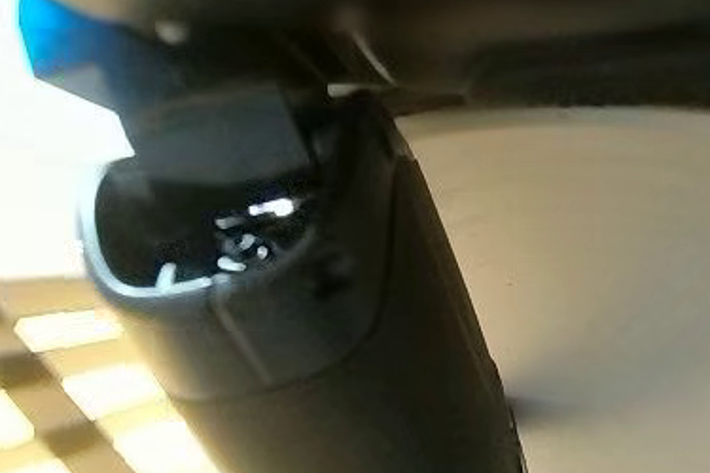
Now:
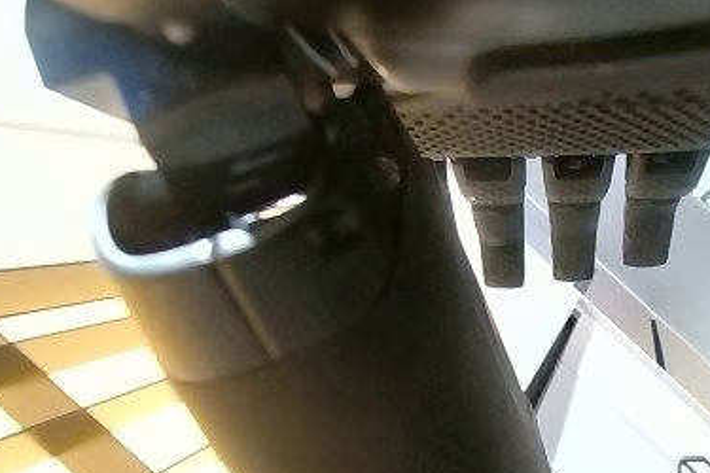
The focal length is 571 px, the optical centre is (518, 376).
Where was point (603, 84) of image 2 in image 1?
on the gripper
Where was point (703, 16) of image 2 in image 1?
on the gripper
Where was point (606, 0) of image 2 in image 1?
on the gripper
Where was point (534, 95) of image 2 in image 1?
on the gripper
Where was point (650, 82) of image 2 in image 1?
on the gripper
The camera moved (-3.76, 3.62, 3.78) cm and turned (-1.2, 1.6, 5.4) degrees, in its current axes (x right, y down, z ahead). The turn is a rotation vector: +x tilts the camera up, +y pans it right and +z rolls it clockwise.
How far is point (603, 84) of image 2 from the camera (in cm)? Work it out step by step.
In image 1: it moves with the camera, so can't triangulate
Estimated depth ≈ 6.0 cm
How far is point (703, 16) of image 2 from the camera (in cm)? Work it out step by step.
In image 1: it moves with the camera, so can't triangulate
Estimated depth ≈ 5.0 cm
